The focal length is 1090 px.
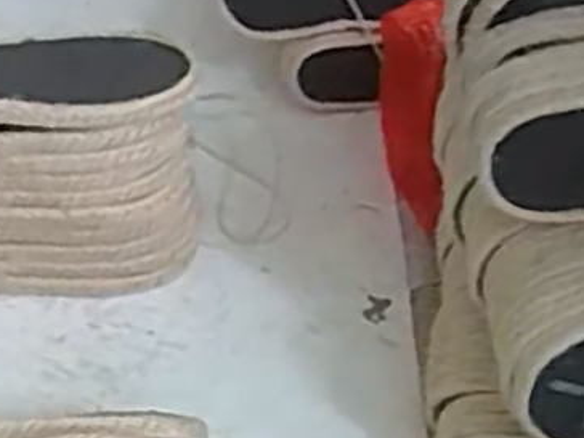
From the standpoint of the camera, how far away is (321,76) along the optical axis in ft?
1.988

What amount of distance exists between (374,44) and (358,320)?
156 millimetres

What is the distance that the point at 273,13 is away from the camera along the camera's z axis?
23.45 inches

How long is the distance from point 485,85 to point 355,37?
231 millimetres

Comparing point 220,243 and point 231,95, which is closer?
point 220,243

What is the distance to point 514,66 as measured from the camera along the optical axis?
1.203ft

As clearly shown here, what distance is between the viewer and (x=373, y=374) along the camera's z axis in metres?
0.512

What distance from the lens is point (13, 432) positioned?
1.395ft

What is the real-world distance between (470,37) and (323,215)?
19.4cm

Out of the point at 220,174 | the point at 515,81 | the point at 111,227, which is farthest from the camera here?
the point at 220,174

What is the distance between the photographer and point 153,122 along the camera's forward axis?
0.482 m

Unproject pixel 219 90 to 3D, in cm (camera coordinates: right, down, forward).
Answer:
(-4.2, -7.5, 64.7)

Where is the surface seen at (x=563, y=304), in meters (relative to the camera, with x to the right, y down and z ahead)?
(0.095, 0.030, 0.371)

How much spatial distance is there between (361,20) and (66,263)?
198 millimetres

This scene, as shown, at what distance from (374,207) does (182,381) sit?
140 mm

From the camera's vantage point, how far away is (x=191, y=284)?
1.811ft

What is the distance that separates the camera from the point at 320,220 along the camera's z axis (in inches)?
22.53

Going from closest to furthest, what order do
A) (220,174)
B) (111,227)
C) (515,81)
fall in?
(515,81) → (111,227) → (220,174)

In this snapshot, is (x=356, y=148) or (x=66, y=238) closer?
(x=66, y=238)

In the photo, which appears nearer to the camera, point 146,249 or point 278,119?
point 146,249

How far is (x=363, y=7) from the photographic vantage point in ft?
1.900

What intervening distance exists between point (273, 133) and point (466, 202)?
0.676 ft

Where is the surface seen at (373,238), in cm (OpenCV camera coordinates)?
(4.2, 1.0, 56.3)
